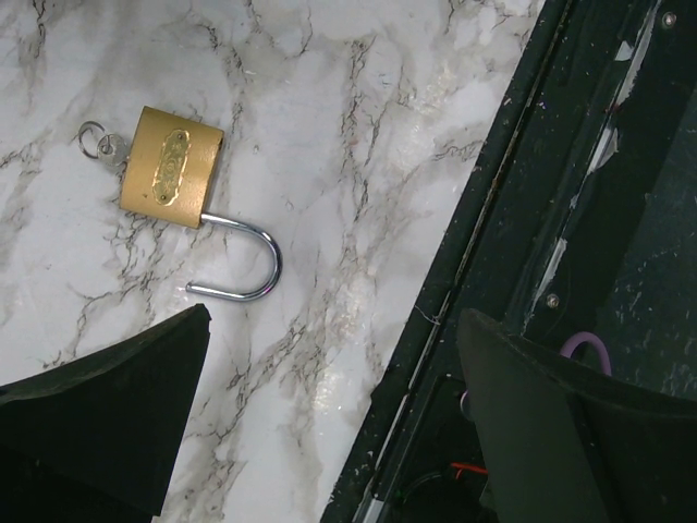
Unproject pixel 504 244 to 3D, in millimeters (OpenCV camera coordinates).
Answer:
(120, -17, 332)

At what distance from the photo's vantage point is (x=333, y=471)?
0.323 meters

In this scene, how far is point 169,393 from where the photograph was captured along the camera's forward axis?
0.118m

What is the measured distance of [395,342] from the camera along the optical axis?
0.323 m

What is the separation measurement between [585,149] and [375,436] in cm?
28.0

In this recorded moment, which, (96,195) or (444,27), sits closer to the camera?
(96,195)

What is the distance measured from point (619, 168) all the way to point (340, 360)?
270mm

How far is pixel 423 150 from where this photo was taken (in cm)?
31.3

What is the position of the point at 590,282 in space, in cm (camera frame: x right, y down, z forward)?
(19.5, 1.3, 34.6)

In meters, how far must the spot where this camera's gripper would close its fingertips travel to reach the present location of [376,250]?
0.169

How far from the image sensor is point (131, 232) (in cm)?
28.3

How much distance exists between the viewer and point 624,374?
35.9 cm

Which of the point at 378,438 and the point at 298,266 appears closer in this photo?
the point at 298,266

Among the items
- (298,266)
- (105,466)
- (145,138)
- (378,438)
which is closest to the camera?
(105,466)

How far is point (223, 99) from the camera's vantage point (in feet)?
0.936

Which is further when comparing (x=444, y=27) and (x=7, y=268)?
(x=444, y=27)

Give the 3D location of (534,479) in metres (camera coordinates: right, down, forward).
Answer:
(0.039, 0.046, 0.090)

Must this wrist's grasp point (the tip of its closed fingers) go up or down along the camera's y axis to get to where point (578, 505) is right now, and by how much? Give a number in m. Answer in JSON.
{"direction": "down", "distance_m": 0.023}

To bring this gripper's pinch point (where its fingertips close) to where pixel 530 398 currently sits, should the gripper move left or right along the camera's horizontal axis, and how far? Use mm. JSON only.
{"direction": "right", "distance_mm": 45}

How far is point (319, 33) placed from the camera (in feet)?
0.958

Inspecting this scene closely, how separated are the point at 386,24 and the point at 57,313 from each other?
0.299m

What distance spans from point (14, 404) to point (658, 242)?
425mm

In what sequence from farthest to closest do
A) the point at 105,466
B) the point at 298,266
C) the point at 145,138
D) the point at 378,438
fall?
the point at 378,438 > the point at 298,266 > the point at 145,138 > the point at 105,466

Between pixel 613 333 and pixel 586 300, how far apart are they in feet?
0.134

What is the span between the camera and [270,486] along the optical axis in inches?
12.43

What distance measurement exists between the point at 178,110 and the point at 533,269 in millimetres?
285

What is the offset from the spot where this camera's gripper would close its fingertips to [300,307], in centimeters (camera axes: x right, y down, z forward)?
(-3.1, 1.1, 15.8)
